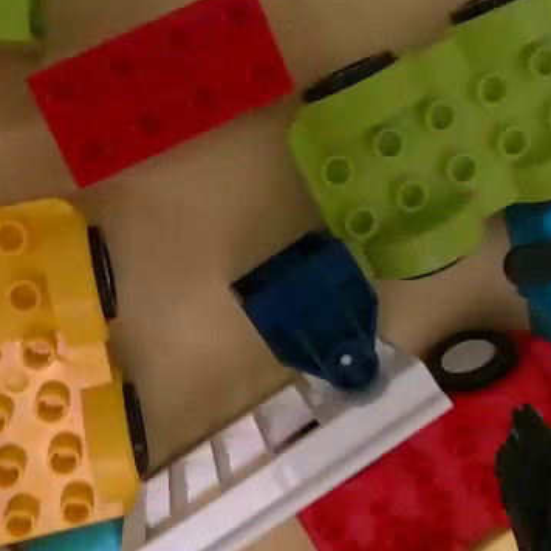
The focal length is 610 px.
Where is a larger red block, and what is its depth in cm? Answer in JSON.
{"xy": [119, 102], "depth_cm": 16.3}
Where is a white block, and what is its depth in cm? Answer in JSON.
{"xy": [324, 435], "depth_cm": 16.5}
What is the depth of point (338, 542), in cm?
18.9
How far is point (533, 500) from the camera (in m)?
0.086
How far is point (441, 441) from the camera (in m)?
0.186
